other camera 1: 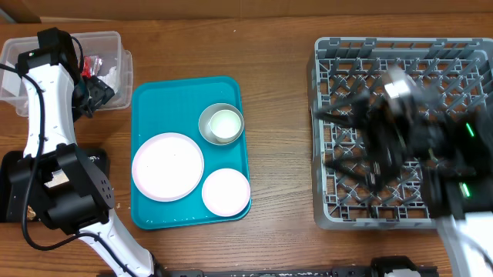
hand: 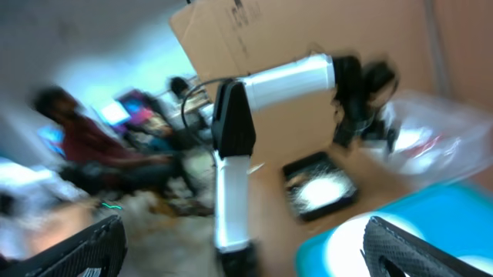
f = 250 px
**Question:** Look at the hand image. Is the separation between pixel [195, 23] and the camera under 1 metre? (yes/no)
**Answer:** Yes.

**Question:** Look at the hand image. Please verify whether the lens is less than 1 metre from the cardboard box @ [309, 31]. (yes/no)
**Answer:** Yes.

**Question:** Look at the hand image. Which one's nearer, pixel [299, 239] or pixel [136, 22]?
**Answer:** Pixel [299, 239].

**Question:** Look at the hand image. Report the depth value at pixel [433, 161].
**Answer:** Around 0.65 metres.

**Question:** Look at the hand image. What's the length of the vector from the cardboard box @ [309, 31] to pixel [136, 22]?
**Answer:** Around 3.05 metres.

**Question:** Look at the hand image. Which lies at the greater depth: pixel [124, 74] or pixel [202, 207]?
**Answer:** Pixel [124, 74].

